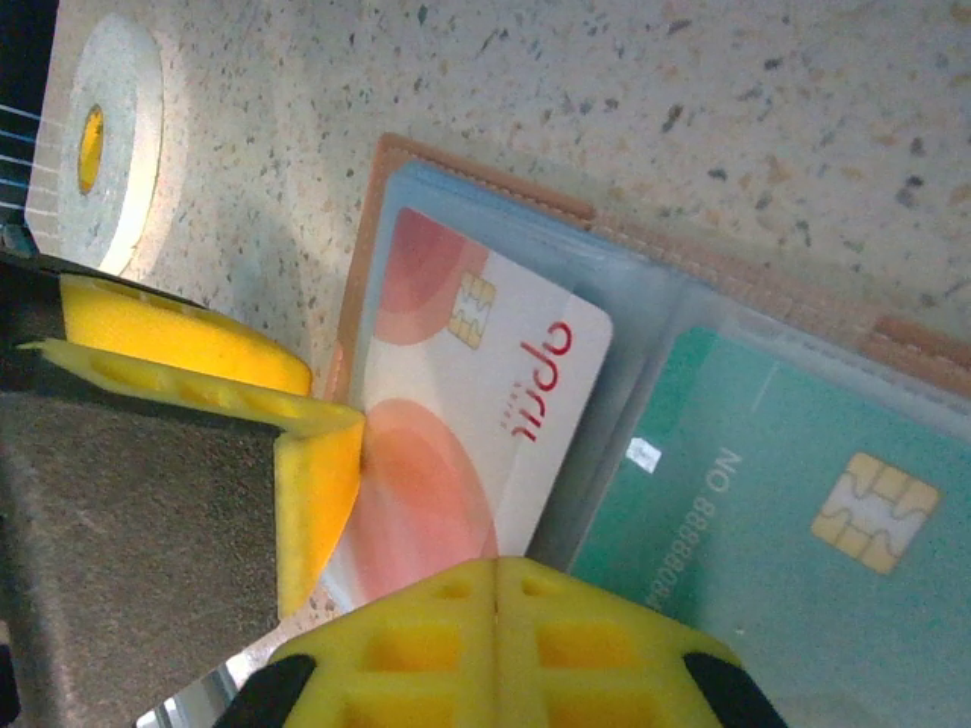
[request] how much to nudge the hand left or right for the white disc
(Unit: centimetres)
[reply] 18.2 centimeters to the left
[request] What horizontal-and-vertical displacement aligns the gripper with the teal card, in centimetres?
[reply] 3.2 centimeters to the right, then 2.3 centimeters up
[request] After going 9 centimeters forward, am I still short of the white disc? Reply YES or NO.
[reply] YES
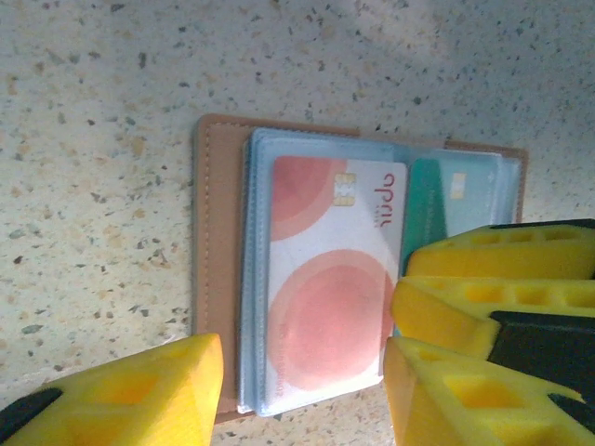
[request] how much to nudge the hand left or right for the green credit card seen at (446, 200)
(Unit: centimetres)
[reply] 5.9 centimeters to the right
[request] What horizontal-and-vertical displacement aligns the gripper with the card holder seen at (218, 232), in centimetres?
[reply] 2.8 centimeters to the left, then 1.6 centimeters up
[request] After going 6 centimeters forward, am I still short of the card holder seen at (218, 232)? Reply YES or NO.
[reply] NO
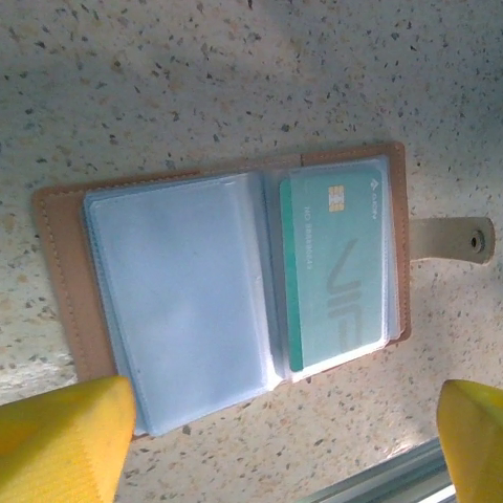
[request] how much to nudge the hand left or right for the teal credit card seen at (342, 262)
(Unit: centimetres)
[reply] 2.6 centimeters to the right
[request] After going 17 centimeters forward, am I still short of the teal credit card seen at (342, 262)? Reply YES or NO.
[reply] NO
